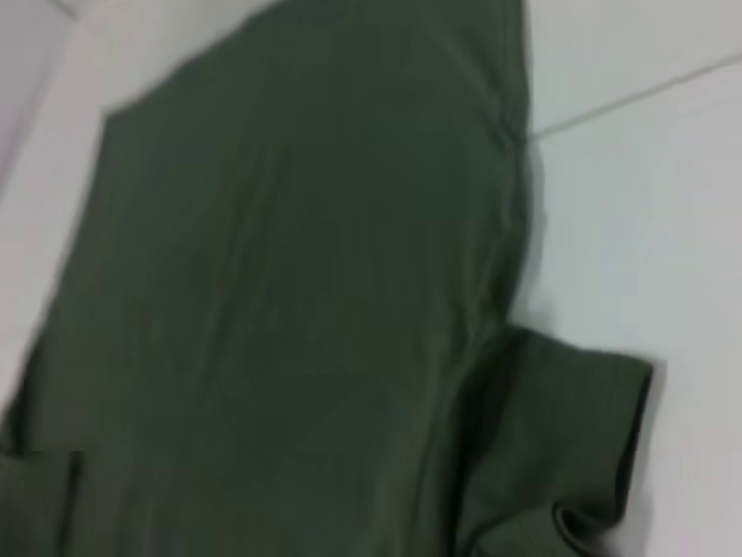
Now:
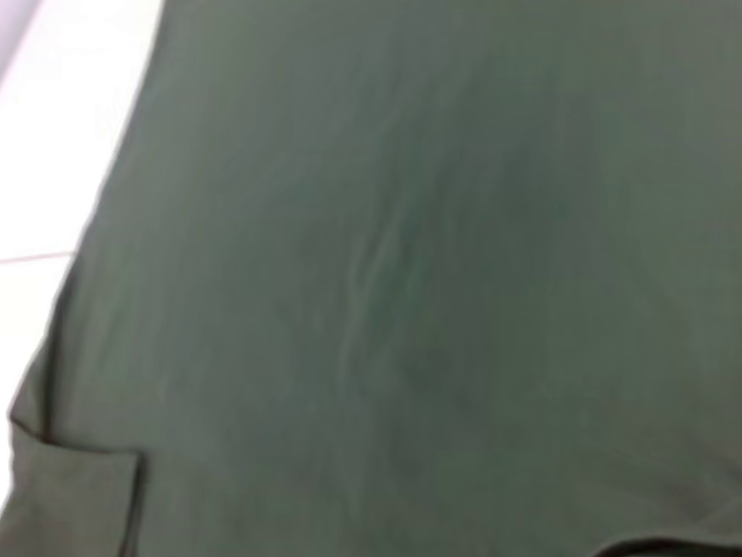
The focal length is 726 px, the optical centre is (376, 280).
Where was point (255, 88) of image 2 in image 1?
[155, 178]
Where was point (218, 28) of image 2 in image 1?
[132, 137]
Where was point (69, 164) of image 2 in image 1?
[37, 262]
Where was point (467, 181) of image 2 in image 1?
[280, 217]
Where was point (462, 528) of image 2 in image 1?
[271, 453]
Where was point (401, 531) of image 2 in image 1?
[237, 465]
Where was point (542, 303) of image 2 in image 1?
[319, 292]
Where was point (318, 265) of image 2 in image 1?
[193, 298]
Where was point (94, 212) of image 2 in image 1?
[54, 294]
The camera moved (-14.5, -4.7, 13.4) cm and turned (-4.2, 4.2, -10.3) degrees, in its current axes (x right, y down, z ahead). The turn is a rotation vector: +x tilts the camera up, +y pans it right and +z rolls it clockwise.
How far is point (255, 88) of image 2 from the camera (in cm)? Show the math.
Match in image 1: (155, 178)
Lens distortion: small
Without the rotation = (155, 178) rotated by (4.2, -4.2, 10.3) degrees = (120, 76)
Disparity in x = 120 - 255 = -135 px
Pixels from centre = 120 - 376 = -256 px
Depth = (focal length * move right - pixels from centre * move ahead) / disparity = (726 * (-14.5) - (-256) * 13.4) / (-135) = (-10527 - (-3430.4)) / (-135) = -7096.6 / (-135) = 52.6 cm
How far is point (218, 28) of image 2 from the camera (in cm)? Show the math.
Match in image 1: (132, 137)
Lens distortion: small
Without the rotation = (132, 137) rotated by (4.2, -4.2, 10.3) degrees = (102, 28)
Disparity in x = 102 - 218 = -116 px
Pixels from centre = 102 - 376 = -274 px
Depth = (focal length * move right - pixels from centre * move ahead) / disparity = (726 * (-14.5) - (-274) * 13.4) / (-116) = (-10527 - (-3671.6)) / (-116) = -6855.4 / (-116) = 59.1 cm
